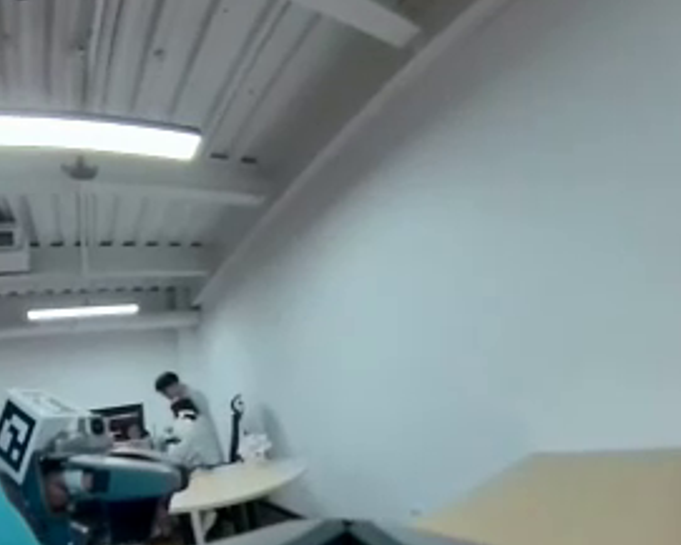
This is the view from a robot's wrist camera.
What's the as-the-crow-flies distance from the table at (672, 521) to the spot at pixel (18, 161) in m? 3.24 m
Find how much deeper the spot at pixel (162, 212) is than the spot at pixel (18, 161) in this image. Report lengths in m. 1.42 m
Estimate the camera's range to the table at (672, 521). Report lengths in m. 0.48 m
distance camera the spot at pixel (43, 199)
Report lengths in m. 2.69 m
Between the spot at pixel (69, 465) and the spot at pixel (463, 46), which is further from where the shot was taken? The spot at pixel (463, 46)
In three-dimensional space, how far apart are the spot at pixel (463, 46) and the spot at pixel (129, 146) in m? 1.53 m
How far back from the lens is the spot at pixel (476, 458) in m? 1.45 m
